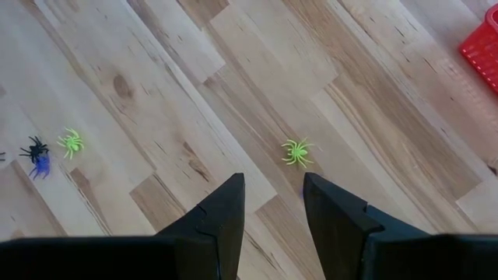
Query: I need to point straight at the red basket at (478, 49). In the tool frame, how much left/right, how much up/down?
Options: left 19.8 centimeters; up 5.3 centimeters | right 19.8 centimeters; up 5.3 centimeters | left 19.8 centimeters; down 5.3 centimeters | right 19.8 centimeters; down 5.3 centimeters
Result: right 19.8 centimeters; up 5.3 centimeters
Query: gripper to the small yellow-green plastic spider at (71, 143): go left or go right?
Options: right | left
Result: left
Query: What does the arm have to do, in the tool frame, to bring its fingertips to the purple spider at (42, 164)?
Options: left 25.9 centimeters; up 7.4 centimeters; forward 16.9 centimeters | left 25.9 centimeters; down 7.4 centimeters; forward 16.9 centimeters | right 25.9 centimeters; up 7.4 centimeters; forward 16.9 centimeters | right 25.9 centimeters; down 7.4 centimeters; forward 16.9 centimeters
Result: left 25.9 centimeters; down 7.4 centimeters; forward 16.9 centimeters
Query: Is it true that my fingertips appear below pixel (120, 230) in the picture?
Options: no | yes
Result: no
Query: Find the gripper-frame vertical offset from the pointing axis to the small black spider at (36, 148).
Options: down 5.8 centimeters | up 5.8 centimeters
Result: down 5.8 centimeters
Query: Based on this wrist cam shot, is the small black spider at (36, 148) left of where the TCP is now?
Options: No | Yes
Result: Yes
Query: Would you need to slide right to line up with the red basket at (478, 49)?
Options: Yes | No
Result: Yes
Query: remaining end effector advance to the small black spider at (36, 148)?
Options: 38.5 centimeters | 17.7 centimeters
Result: 17.7 centimeters
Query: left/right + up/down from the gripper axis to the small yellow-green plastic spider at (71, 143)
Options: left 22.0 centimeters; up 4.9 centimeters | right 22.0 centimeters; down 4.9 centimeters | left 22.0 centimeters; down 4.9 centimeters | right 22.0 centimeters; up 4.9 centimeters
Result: left 22.0 centimeters; down 4.9 centimeters
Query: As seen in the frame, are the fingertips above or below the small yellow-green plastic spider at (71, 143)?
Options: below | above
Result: below
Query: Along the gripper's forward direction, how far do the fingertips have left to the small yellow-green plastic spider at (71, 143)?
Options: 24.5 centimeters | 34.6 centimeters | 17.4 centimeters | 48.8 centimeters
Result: 17.4 centimeters
